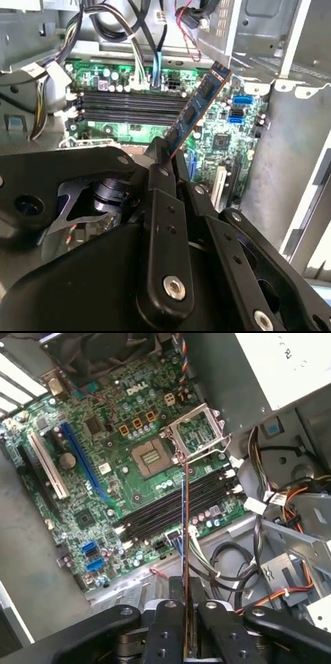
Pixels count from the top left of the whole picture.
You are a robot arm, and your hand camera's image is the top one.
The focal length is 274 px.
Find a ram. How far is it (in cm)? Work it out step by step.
Location: (199, 104)
Opposite edges: (170, 145), (224, 66)
Span in pixels = sqrt((224 - 170)^2 + (145 - 66)^2) = 96 px
Physical span: about 4.9 cm
Distance from the camera = focal length * physical span / span in pixels = 274 * 4.9 / 96 = 14.0 cm
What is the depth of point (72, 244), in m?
0.368
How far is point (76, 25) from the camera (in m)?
0.253
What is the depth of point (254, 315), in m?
0.064
